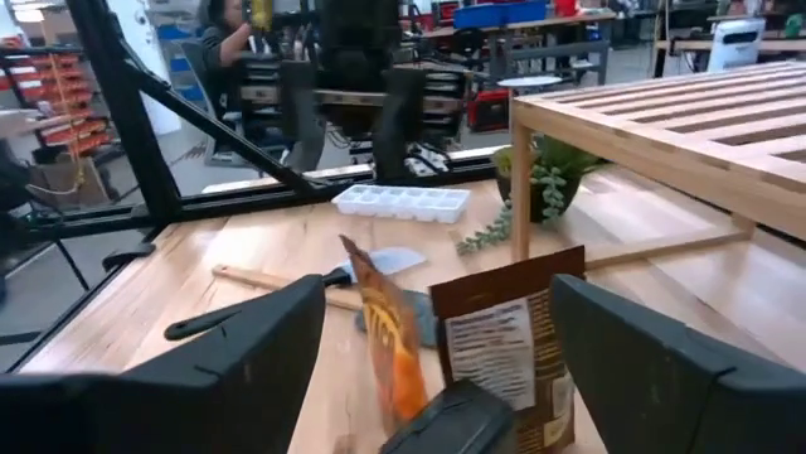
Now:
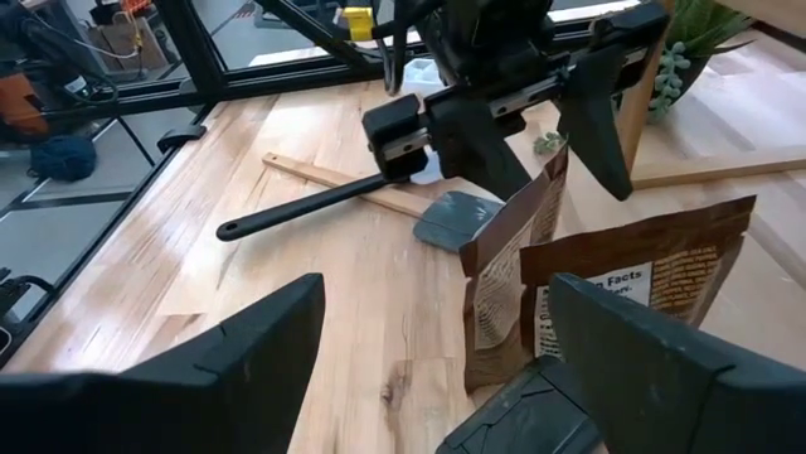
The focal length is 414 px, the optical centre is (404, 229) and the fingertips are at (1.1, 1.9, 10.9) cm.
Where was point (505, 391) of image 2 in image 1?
[430, 406]
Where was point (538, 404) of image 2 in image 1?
[457, 412]
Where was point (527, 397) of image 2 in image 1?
[448, 409]
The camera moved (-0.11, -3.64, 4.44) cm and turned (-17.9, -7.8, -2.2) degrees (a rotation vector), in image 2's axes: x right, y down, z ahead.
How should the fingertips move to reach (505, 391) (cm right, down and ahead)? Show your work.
In image 1: (430, 406)
Lens distortion: small
With the camera's turn undone = (430, 406) rotated by (17.9, 7.8, 2.2) degrees = (480, 270)
Shift in y = 270 - 391 = -121 px
Pixels from centre = 270 - 229 = 41 px
Depth = (focal length * move down - pixels from centre * move ahead) / shift = (414 * (-3.64) - 41 * 4.44) / (-121) = (-1506.96 - 182.04) / (-121) = -1689 / (-121) = 14.0 cm
Right of the camera = (x - centre x) * depth / focal length = (505 - 404) * 14.0 / 414 = 3.4 cm
Down from the camera = (y - centre y) * depth / focal length = (391 - 229) * 14.0 / 414 = 5.5 cm
From the fingertips = (right, down, depth) - fingertips = (3.4, 5.5, 14.0) - (1.1, 1.9, 10.9) = (2.3, 3.6, 3.1) cm
Between the fingers? no
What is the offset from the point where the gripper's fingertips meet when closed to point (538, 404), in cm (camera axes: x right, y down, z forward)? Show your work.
In image 1: (457, 412)
Lens distortion: small
With the camera's turn undone = (457, 412) rotated by (17.9, 7.8, 2.2) degrees = (505, 277)
Shift in y = 277 - 404 = -127 px
Pixels from centre = 277 - 229 = 48 px
Depth = (focal length * move down - pixels from centre * move ahead) / shift = (414 * (-3.64) - 48 * 4.44) / (-127) = (-1506.96 - 213.12) / (-127) = -1720.08 / (-127) = 13.5 cm
Right of the camera = (x - centre x) * depth / focal length = (538 - 404) * 13.5 / 414 = 4.4 cm
Down from the camera = (y - centre y) * depth / focal length = (404 - 229) * 13.5 / 414 = 5.7 cm
From the fingertips = (right, down, depth) - fingertips = (4.4, 5.7, 13.5) - (1.1, 1.9, 10.9) = (3.3, 3.8, 2.6) cm
Between the fingers? no
